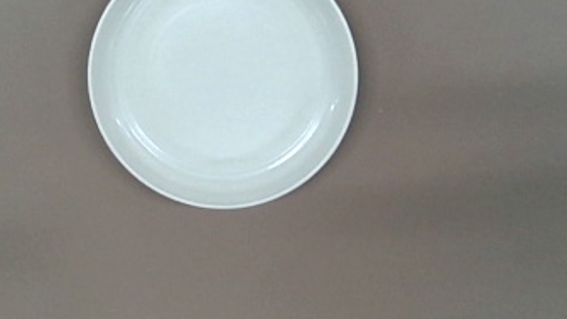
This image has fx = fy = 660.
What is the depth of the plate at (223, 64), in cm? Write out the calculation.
True size ≈ 19.8 cm
Edge pixels: (88, 75), (356, 75)
Size in the image = 356 − 88 = 268 px
Depth = focal length × true size / size in the image = 660 × 19.8 / 268 = 48.8 cm
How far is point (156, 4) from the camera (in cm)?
48.1
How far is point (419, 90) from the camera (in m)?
0.505
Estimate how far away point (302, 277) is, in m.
0.547
